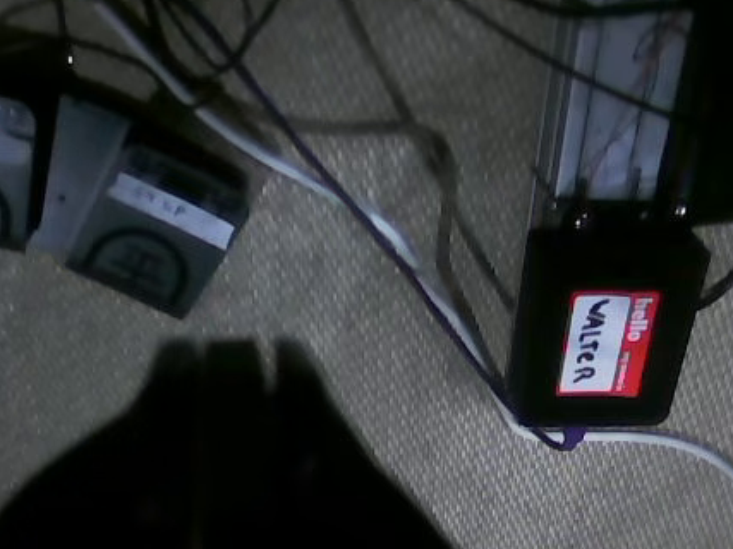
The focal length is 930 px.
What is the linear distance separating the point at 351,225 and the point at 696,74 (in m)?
0.234

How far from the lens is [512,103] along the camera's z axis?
638 millimetres

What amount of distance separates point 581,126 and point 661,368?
16.7 centimetres

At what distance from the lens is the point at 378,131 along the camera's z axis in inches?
25.36

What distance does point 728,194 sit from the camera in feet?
1.945

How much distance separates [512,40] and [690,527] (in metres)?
0.453

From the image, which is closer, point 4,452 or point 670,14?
point 670,14

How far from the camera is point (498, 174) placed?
662 mm

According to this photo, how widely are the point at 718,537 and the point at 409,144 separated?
1.481 ft

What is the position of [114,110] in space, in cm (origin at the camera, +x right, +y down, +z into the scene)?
(-16.9, -10.8, 62.2)

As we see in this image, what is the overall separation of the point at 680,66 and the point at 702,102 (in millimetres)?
24

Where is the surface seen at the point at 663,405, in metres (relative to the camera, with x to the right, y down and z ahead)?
(0.192, 0.089, 0.646)

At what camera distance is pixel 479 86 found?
63.3cm

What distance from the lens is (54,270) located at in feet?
2.209

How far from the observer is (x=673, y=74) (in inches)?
22.10

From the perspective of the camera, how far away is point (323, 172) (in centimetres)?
65.9

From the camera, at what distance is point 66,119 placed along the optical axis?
2.006 feet

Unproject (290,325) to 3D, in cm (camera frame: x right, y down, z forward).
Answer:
(-6.0, 4.0, 71.7)

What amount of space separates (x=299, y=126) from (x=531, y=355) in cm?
21.7
